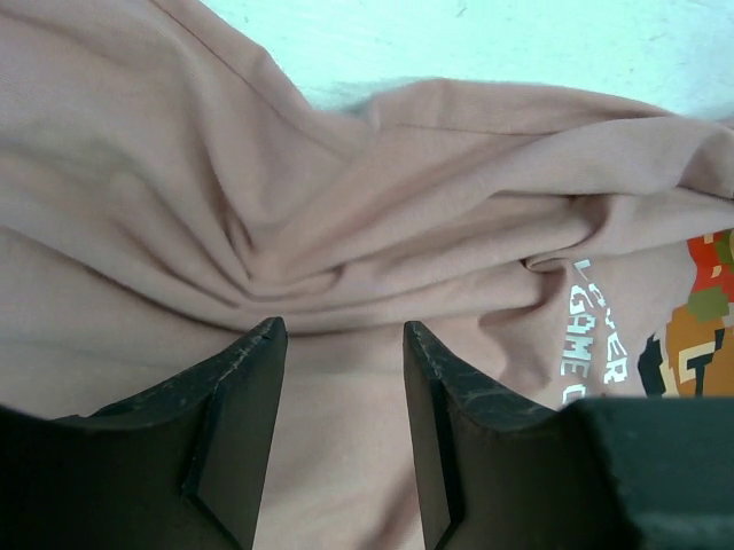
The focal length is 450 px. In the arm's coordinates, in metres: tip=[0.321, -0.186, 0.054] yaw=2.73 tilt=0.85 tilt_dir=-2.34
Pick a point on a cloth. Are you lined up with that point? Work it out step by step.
Cloth: pixel (185, 205)
Going straight down, the gripper lands at: (318, 315)
Gap right in the image ≈ -0.047 m
Gap up in the image ≈ 0.042 m
Image right, in the arm's axes = (cos(yaw), sin(yaw)) = (cos(2.73), sin(2.73)) = (-0.916, 0.400)
Image up, in the arm's axes = (-sin(yaw), cos(yaw)) = (-0.400, -0.916)
Move = gap right × image right + gap up × image up = -0.047 × (-0.916, 0.400) + 0.042 × (-0.400, -0.916) = (0.026, -0.057) m
New position = tip + move = (0.321, -0.186) + (0.026, -0.057) = (0.347, -0.243) m
Distance to move = √(0.026² + (-0.057)²) = 0.063 m
Lined up (within 0.02 m)? 0.063 ≥ 0.02, so no
